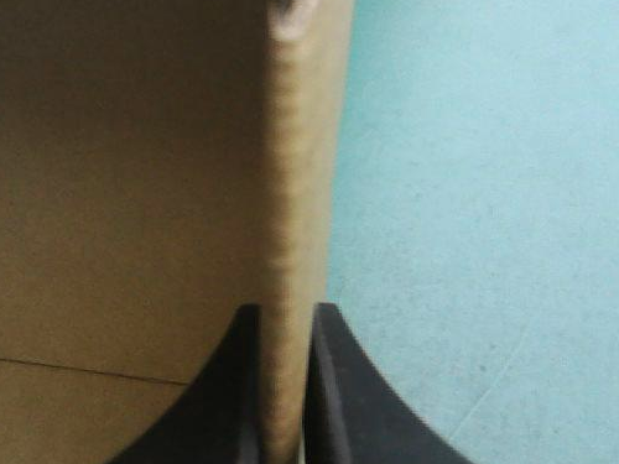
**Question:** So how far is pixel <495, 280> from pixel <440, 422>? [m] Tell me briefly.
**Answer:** 0.061 m or so.

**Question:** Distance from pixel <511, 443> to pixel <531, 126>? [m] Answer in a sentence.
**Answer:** My estimate is 0.140 m.

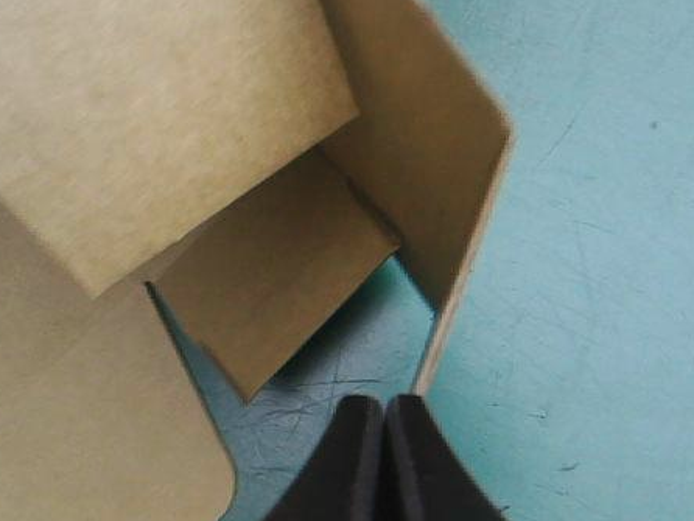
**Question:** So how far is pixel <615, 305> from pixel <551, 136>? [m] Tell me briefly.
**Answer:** 0.081 m or so.

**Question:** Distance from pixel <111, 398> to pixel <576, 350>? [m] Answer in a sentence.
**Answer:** My estimate is 0.197 m.

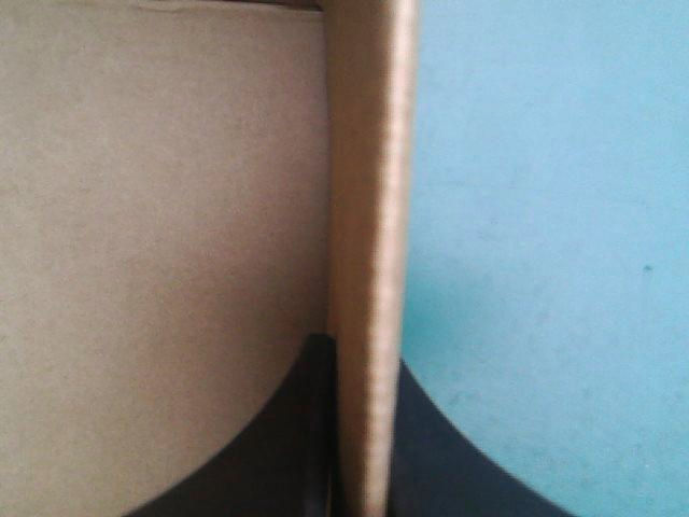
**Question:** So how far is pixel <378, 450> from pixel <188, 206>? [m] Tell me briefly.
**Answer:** 0.082 m or so.

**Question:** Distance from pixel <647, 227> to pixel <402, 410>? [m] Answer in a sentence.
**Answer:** My estimate is 0.111 m.

